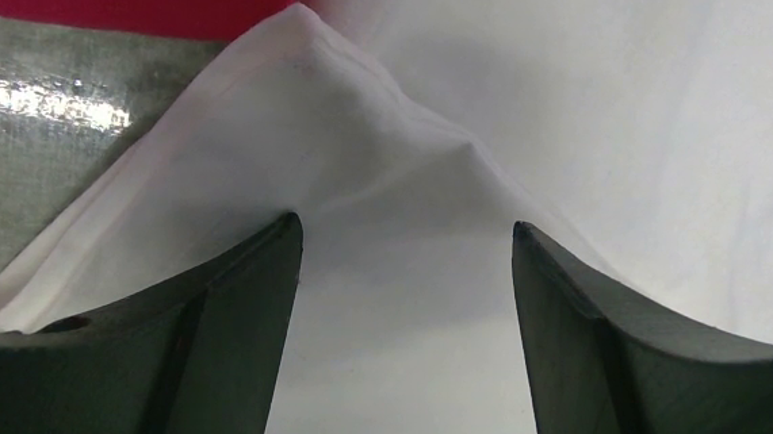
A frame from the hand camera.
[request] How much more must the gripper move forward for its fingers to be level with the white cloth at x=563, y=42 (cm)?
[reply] Close to 4.8 centimeters.
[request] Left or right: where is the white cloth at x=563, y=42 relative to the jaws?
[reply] Should be right.
